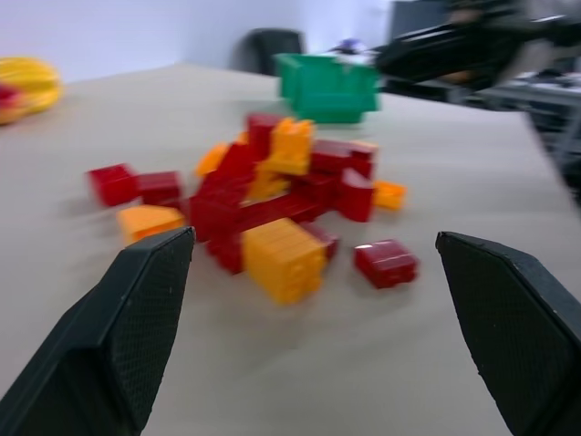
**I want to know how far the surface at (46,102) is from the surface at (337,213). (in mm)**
~465 mm

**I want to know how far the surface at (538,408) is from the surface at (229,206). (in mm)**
~191 mm

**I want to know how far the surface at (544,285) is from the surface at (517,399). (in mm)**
~23 mm

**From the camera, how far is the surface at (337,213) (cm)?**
~30.3 cm

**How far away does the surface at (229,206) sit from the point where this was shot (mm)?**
~230 mm

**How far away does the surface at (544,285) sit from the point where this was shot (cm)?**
~6.7 cm

